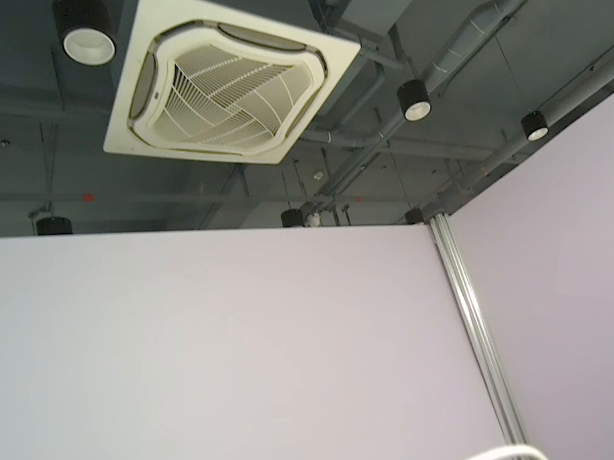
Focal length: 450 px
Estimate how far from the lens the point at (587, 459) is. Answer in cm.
About 64.8cm.
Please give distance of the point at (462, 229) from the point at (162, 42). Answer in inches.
About 51.6in.
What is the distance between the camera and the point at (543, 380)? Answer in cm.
About 71.0cm.
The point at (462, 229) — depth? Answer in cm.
About 85.5cm.
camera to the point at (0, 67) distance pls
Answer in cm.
About 214.4cm.
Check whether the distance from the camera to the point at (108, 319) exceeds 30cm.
Yes.
